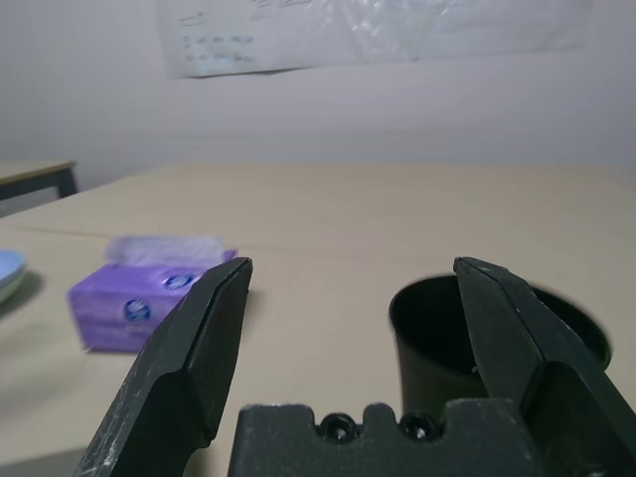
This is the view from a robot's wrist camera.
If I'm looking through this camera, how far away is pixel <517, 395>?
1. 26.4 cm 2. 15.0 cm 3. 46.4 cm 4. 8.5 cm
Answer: 4
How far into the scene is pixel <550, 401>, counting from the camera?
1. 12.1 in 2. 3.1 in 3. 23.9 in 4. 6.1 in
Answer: 2
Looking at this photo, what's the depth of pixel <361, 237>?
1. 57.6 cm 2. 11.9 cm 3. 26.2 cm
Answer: 1
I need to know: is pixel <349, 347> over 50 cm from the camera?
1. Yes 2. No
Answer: 2
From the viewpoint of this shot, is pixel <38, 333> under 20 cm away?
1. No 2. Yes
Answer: 1
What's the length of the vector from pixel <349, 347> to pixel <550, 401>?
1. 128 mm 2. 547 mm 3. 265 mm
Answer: 3
